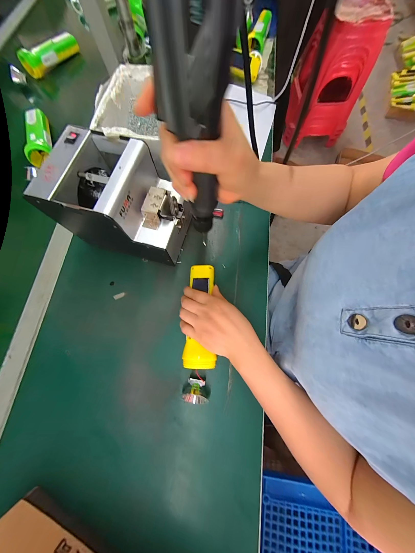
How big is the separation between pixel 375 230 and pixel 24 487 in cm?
53.0

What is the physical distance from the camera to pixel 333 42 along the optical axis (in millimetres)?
907

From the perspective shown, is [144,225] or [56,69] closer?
[144,225]

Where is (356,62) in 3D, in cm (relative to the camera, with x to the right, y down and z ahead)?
(80.6, -115.4, 100.6)

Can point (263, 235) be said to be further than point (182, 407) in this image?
Yes

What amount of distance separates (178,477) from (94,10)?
0.870m

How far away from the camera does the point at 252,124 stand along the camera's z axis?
0.692 ft

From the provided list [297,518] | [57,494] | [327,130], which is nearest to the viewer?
[57,494]

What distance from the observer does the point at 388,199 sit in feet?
0.588

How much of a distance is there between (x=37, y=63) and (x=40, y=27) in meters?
0.572

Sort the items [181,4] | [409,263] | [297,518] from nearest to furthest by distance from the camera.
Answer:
[181,4] < [409,263] < [297,518]

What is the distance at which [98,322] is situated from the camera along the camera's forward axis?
322mm

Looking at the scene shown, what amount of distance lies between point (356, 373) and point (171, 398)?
25.5 cm

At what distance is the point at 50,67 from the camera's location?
1.751 ft

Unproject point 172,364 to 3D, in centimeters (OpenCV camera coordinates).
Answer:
(-5.7, 14.4, 30.5)

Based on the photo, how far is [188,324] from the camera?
279 mm

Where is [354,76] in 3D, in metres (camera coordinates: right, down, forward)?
(0.835, -1.136, 1.056)

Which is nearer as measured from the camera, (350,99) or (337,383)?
(337,383)

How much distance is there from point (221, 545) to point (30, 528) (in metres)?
0.238

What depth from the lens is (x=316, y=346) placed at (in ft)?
0.644

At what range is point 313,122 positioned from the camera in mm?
1252

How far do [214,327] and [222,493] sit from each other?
233 mm

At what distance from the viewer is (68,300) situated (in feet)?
1.074
